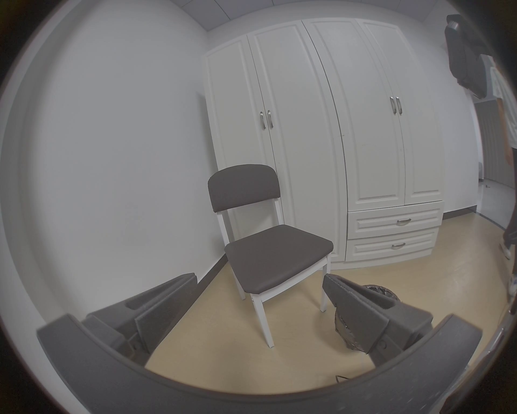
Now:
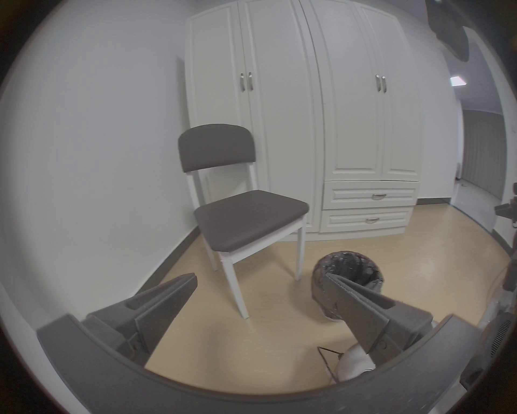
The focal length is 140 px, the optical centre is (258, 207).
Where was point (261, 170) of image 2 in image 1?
[286, 203]
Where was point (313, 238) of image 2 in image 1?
[338, 267]
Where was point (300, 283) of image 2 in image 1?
[324, 314]
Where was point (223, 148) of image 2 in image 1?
[249, 188]
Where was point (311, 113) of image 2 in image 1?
[331, 146]
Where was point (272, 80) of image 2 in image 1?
[291, 117]
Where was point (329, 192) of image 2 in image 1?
[353, 222]
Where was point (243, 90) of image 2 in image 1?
[264, 128]
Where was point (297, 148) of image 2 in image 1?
[320, 182]
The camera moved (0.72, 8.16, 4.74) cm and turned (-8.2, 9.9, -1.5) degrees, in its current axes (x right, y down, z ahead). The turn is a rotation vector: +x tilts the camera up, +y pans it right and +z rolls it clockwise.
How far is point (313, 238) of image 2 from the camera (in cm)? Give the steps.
Match in image 1: (338, 267)
Lens distortion: too large to triangulate
Estimated depth ≈ 96.6 cm
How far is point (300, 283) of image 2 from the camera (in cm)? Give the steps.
Match in image 1: (324, 314)
Lens distortion: too large to triangulate
Estimated depth ≈ 66.4 cm
